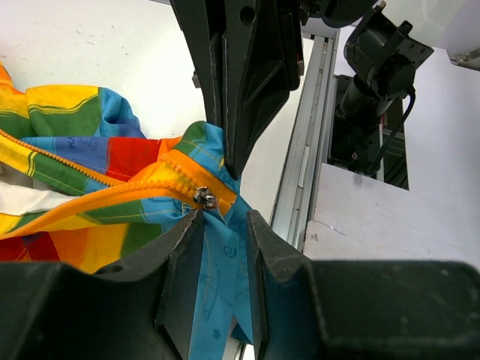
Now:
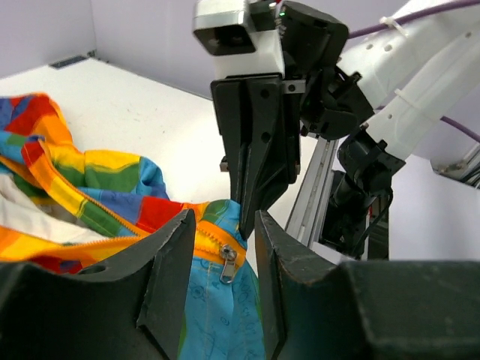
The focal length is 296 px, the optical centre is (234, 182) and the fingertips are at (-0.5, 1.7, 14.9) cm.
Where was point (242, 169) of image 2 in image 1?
[218, 74]
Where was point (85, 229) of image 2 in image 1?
[47, 192]
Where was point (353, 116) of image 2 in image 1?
out of view
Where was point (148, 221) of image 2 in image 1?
[120, 167]
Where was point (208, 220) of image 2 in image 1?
[181, 150]
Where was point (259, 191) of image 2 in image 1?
[248, 106]
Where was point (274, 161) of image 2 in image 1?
[264, 60]
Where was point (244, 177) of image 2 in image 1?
[222, 86]
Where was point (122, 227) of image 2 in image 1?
[89, 180]
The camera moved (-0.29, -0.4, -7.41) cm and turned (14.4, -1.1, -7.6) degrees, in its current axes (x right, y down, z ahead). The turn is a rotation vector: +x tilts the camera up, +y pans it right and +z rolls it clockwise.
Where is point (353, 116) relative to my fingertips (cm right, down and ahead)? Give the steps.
In image 1: out of view, so can't triangulate
Depth by eye ≈ 32.5 cm
Right of the camera = (x - centre x) × depth / focal length = (353 - 234) × 32.5 / 296 = 13.1 cm
Down from the camera = (y - centre y) × depth / focal length = (116 - 182) × 32.5 / 296 = -7.2 cm
Offset = (right, down, depth) - fingertips = (13.1, -7.2, 32.5) - (-0.5, 1.7, 14.9) = (13.6, -8.9, 17.6) cm
Between the fingers? no
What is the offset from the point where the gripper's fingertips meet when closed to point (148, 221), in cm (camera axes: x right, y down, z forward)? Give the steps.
In image 1: (120, 167)
Lens distortion: small
Corrected for the turn = (120, 167) rotated by (-14.4, 1.1, 7.6) degrees = (123, 227)
Parallax in x = 123 - 148 = -25 px
Pixels from centre = 123 - 234 = -111 px
Depth = (focal length × move right - pixels from centre × move ahead) / parallax = (296 × (-0.29) - (-111) × (-7.41)) / (-25) = (-85.84 - 822.51) / (-25) = -908.35 / (-25) = 36.3 cm
Right of the camera = (x - centre x) × depth / focal length = (148 - 234) × 36.3 / 296 = -10.5 cm
Down from the camera = (y - centre y) × depth / focal length = (221 - 182) × 36.3 / 296 = 4.8 cm
Offset = (right, down, depth) - fingertips = (-10.5, 4.8, 36.3) - (-0.5, 1.7, 14.9) = (-10.0, 3.1, 21.4) cm
Between the fingers? no
